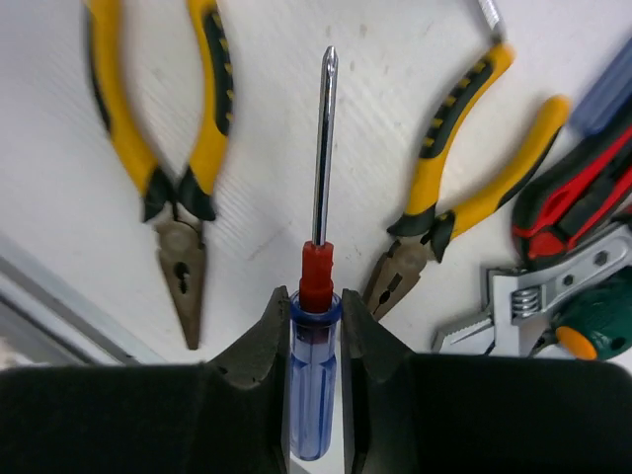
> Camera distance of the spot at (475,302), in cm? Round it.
22
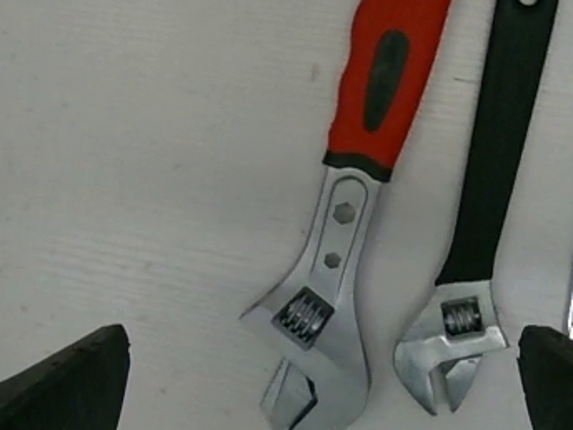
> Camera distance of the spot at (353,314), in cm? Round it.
28
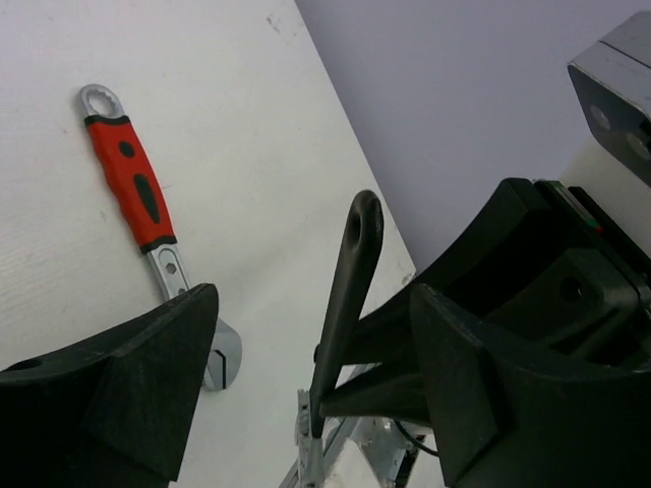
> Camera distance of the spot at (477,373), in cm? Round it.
8
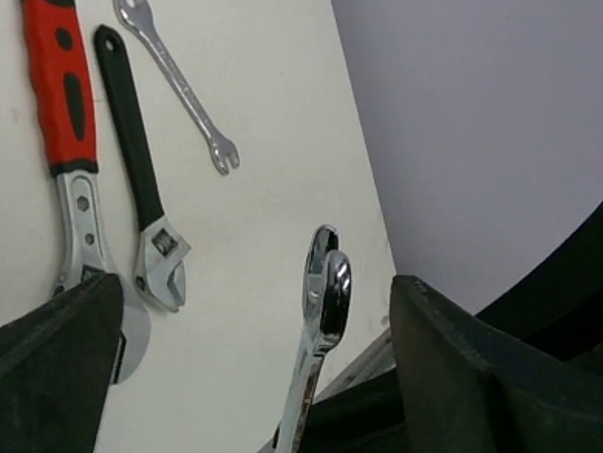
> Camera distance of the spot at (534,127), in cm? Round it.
67
